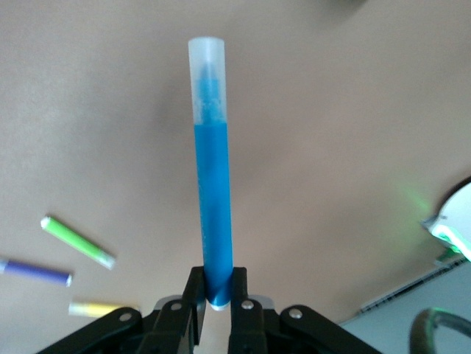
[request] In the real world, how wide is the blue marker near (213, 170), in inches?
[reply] That'd be about 0.6in.
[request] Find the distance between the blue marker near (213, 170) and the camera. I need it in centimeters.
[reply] Somewhere near 12.9cm.
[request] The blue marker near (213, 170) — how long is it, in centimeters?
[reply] It comes to about 12.9cm.
